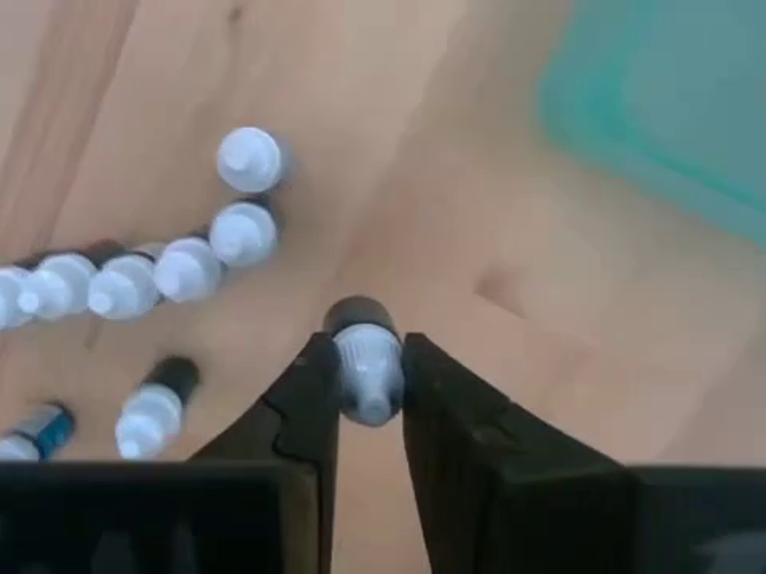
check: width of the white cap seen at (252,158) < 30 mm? Yep.
